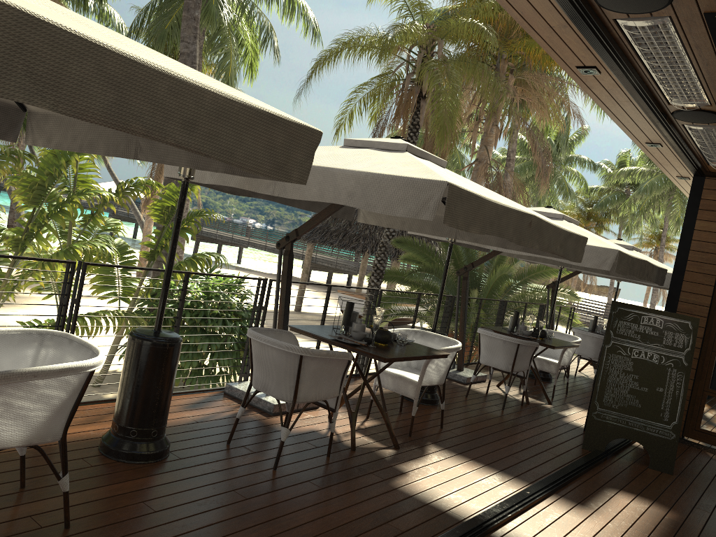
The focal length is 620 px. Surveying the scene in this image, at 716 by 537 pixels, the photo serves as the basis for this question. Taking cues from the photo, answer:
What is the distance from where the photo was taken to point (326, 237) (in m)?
23.7

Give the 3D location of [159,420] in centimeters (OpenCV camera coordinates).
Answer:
(-116, 96, 362)

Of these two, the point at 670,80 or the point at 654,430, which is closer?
the point at 670,80

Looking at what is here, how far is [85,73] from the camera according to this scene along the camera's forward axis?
1.58 m

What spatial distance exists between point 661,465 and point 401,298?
27.2 ft

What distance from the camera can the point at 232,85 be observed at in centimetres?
2247

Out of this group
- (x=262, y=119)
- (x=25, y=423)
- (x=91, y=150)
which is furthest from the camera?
(x=91, y=150)

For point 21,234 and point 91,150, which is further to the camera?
point 21,234

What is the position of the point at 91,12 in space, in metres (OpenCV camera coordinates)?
(-12.62, -11.59, 29.40)

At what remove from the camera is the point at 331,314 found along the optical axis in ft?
89.1

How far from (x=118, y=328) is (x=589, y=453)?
21.7ft

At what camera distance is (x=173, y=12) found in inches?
849

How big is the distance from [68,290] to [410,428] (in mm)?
2788

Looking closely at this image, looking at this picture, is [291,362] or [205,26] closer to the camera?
[291,362]

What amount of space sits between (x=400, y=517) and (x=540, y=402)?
4.34 metres

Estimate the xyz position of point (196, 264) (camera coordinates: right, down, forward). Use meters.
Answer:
(-2.67, 0.13, 10.23)

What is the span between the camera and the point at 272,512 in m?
3.26

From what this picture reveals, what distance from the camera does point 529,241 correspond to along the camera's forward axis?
407cm

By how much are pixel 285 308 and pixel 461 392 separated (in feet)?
9.16

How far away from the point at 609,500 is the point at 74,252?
680cm

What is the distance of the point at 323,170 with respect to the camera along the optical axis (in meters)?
3.61

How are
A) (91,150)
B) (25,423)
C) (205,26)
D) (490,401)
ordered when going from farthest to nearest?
(205,26) → (490,401) → (91,150) → (25,423)

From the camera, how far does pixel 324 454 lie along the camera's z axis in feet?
14.0
